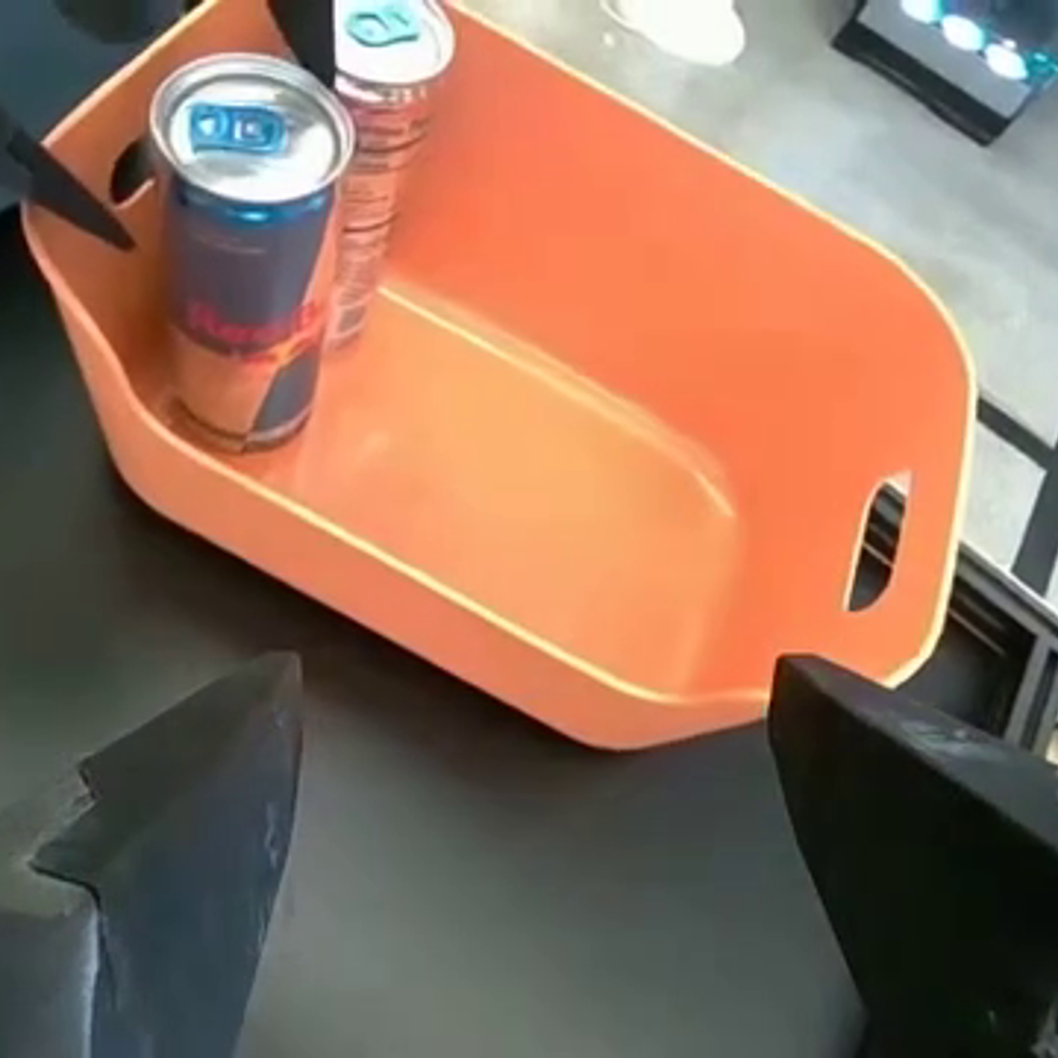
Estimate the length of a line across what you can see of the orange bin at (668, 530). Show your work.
True span ~ 20.2 cm
Opposite edges: (366, 625), (656, 121)
Span in the image = sqrt((656 - 366)**2 + (625 - 121)**2) = 581 px
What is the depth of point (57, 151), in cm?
25.0
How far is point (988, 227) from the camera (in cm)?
213.8
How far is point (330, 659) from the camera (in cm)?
33.7
